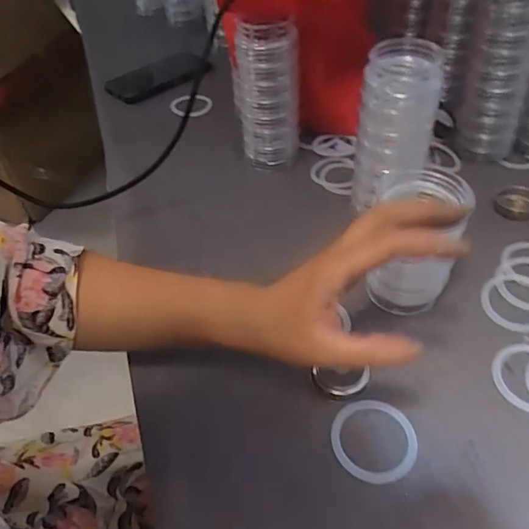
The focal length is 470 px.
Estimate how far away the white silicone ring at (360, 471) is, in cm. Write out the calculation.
Edge pixels: (331, 441), (417, 441)
True size ≈ 6.1 cm
Size in pixels = 417 - 331 = 86 px
Depth = focal length × true size / size in pixels = 470 × 6.1 / 86 = 33.3 cm
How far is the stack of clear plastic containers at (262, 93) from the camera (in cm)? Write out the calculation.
Edge pixels: (266, 21), (266, 166)
True size ≈ 16.5 cm
Size in pixels = 166 - 21 = 145 px
Depth = focal length × true size / size in pixels = 470 × 16.5 / 145 = 53.5 cm
